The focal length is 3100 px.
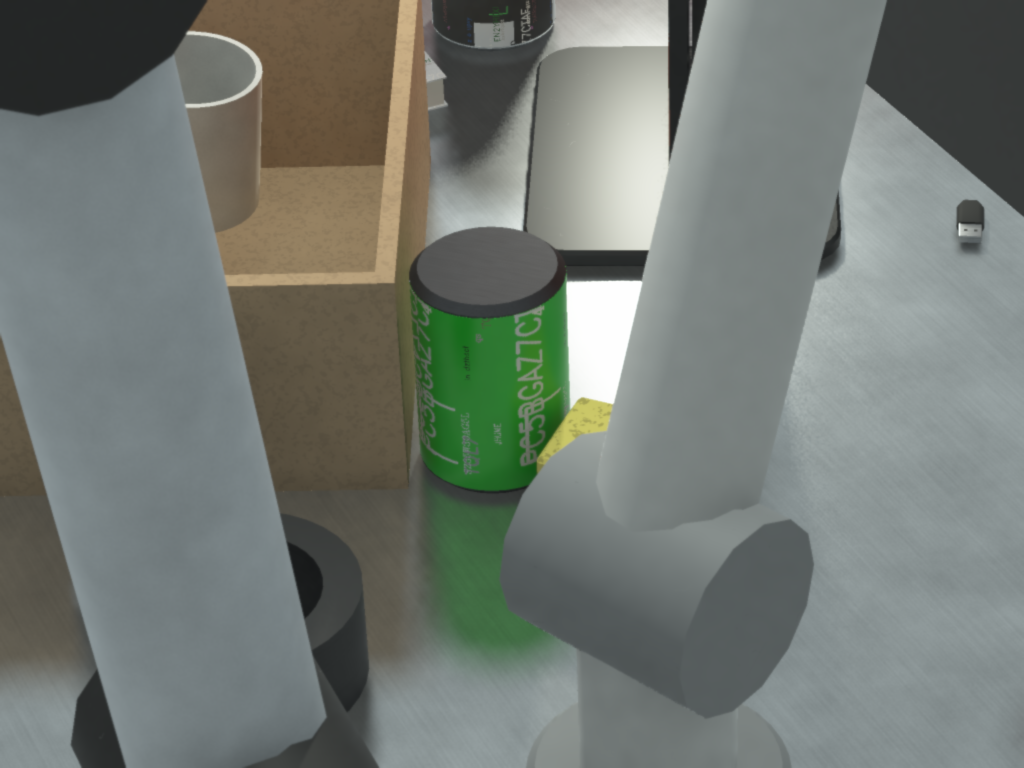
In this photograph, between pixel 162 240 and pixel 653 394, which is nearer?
pixel 162 240

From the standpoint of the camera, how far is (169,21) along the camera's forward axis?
0.892 meters

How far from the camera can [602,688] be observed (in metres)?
1.227

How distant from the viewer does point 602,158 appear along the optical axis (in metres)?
1.714

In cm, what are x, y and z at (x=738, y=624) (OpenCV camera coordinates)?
(8.7, 9.2, 119.2)

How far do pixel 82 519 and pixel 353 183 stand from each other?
71.7 cm

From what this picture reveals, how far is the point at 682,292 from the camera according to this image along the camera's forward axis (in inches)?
45.47

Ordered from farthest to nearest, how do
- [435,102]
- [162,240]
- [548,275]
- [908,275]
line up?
1. [435,102]
2. [908,275]
3. [548,275]
4. [162,240]

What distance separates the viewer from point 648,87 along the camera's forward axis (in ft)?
5.822

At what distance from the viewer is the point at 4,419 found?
1.474 m

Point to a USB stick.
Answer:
[970,221]

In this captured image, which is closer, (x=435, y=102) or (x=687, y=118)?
(x=687, y=118)

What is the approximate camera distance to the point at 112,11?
2.896 ft

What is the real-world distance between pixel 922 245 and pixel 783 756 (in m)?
0.445

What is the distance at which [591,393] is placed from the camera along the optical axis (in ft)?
5.095

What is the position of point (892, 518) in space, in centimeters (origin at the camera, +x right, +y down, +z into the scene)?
(18.0, 6.4, 146.4)

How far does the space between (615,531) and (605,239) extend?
1.571 ft

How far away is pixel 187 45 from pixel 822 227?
0.535 meters
